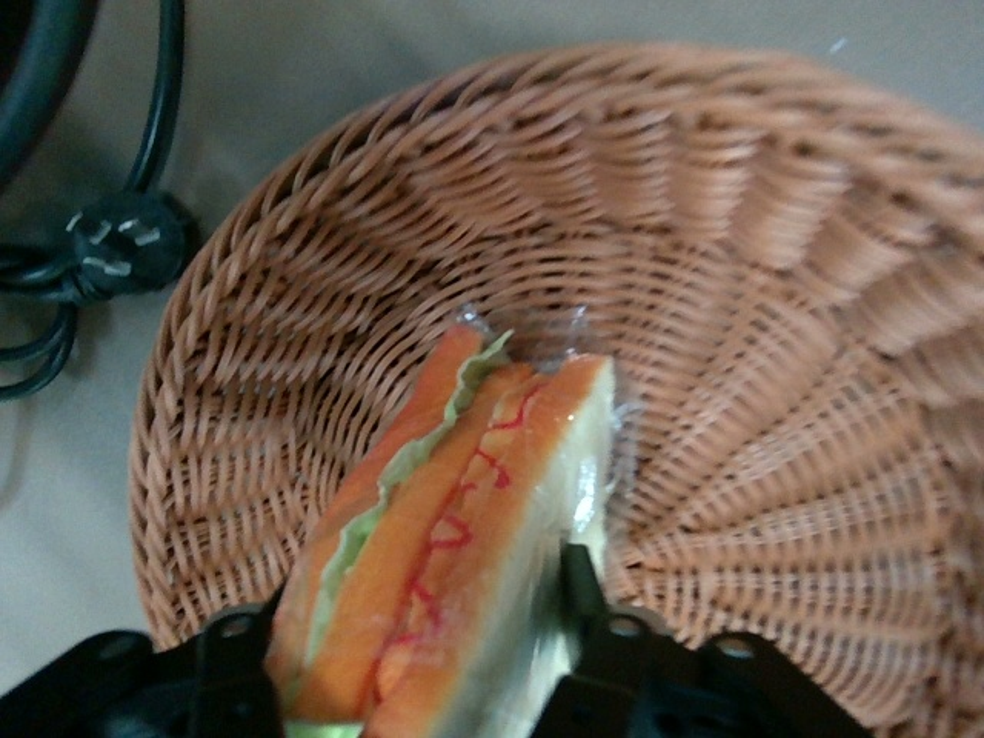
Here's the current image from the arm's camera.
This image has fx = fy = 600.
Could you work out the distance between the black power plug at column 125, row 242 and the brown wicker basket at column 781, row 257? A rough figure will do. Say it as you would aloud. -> Twenty-one centimetres
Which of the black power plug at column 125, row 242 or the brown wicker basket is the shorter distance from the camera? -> The brown wicker basket
